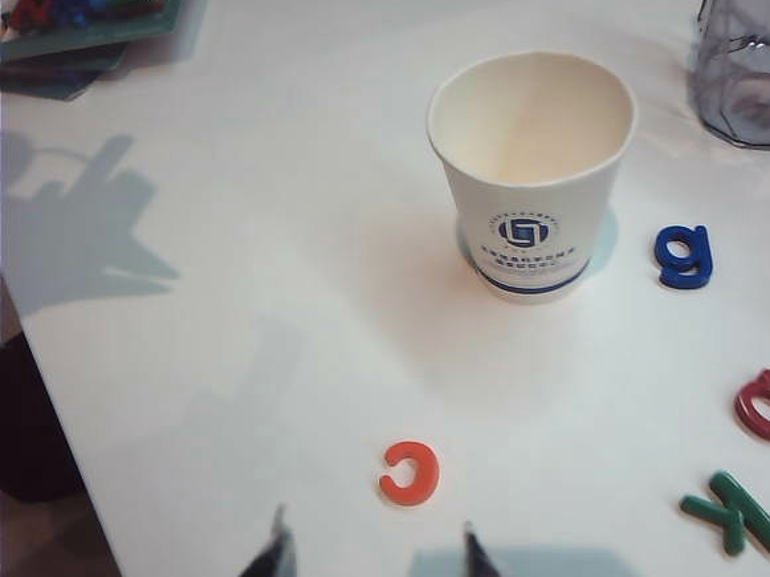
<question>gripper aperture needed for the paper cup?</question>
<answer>Approximately 0.07 m.</answer>
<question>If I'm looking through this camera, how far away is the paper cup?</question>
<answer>Approximately 0.26 m.</answer>
